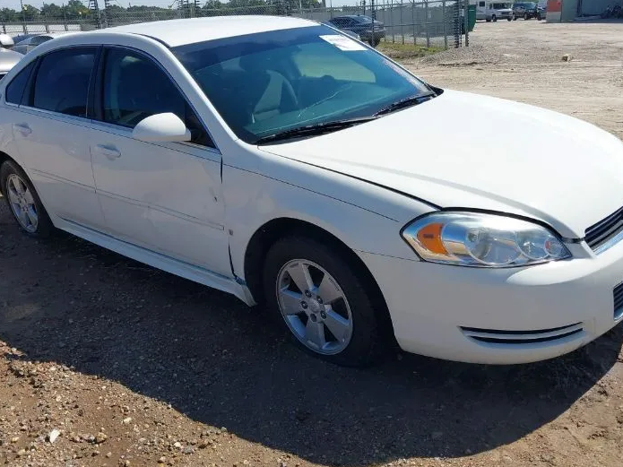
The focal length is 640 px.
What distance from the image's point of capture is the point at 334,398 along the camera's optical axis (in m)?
3.10

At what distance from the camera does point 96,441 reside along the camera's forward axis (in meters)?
2.98

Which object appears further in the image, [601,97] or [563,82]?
[563,82]

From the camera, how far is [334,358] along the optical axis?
10.8ft

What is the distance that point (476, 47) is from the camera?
22.1 m

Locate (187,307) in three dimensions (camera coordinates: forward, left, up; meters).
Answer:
(4.14, 0.79, -0.47)

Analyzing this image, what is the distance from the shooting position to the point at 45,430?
10.1ft

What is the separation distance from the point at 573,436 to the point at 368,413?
0.88 metres

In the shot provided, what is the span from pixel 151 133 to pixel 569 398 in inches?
95.9

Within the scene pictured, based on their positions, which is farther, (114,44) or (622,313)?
(114,44)

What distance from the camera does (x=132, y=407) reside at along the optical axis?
319 centimetres

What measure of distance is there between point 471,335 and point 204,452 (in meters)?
1.27

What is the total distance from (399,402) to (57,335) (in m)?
2.15

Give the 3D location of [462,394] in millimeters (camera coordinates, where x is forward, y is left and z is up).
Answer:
(3045, -713, -759)

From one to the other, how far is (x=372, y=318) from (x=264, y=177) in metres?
0.87

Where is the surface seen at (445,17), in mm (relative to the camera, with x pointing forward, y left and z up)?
(23369, -4934, 7927)

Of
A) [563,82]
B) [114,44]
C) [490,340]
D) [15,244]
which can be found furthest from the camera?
[563,82]

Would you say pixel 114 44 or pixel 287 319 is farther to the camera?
pixel 114 44

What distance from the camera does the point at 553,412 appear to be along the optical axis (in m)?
2.88

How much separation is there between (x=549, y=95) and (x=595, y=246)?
927cm

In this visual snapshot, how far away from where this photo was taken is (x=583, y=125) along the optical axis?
385 centimetres

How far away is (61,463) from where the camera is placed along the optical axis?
2857 millimetres

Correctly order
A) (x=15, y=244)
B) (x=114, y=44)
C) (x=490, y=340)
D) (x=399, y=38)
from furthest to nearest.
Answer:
(x=399, y=38) > (x=15, y=244) > (x=114, y=44) > (x=490, y=340)
